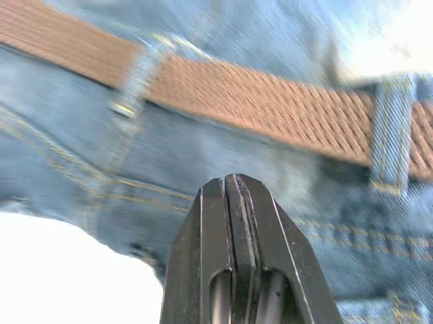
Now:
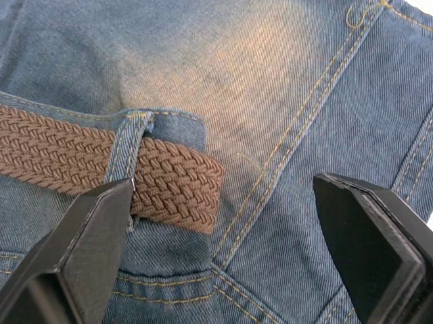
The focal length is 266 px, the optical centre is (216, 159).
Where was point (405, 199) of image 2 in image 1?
out of view
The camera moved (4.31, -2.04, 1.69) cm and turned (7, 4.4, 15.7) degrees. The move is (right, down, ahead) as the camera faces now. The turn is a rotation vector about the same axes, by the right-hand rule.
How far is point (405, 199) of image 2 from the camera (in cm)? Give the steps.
Same point in image 1: out of view, so can't triangulate
Depth by eye ~ 12.7 cm
